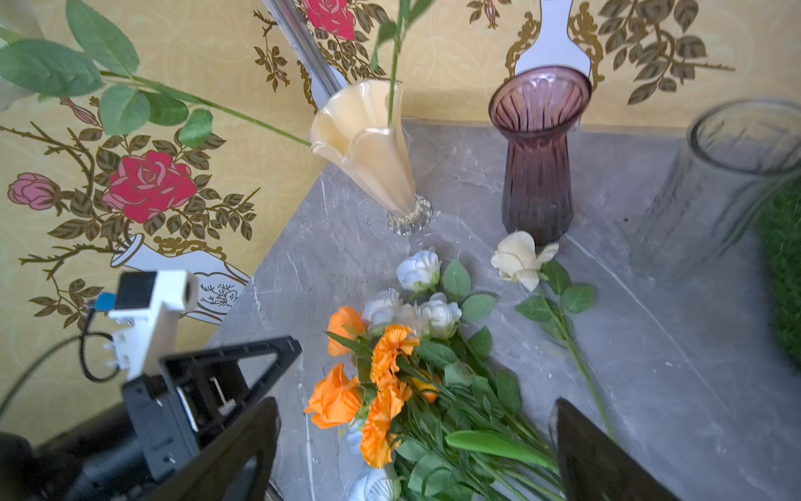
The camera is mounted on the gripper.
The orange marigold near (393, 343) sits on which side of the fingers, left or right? left
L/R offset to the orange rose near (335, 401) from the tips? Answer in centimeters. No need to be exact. 8 centimeters to the left
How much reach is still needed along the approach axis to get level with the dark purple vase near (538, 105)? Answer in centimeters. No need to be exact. about 30 centimeters
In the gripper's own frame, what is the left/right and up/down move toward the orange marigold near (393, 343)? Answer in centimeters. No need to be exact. 2 centimeters to the left, 14 centimeters down
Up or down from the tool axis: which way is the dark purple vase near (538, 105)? up
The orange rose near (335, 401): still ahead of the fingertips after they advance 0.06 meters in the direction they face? yes
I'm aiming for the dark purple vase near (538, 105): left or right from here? right
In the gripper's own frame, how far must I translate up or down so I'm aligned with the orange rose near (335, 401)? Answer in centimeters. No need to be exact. 18 centimeters down
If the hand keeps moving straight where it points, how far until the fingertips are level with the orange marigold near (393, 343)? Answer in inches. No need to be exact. about 7 inches
